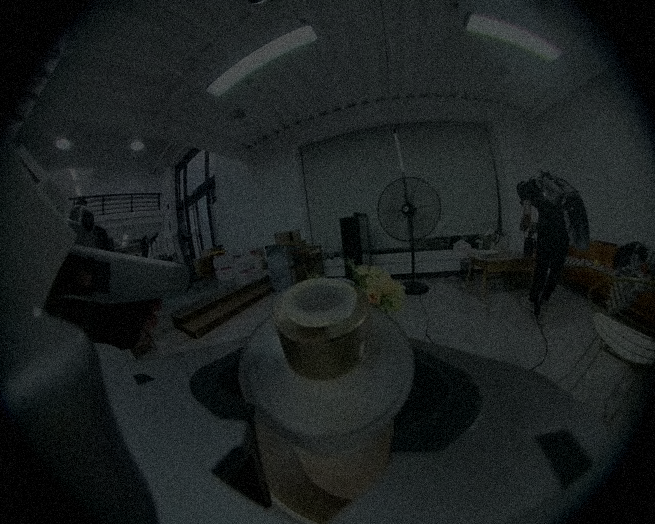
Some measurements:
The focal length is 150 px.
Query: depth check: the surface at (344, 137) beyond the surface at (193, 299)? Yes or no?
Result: Yes.
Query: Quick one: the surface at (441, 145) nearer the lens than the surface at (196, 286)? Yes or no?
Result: Yes.
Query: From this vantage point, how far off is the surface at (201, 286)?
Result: 2.3 metres.
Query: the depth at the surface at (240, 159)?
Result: 2.5 metres.
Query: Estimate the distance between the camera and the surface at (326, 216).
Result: 2.6 metres.
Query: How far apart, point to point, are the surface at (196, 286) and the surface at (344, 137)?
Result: 3.8 metres.
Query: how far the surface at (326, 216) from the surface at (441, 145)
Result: 2.3 metres.
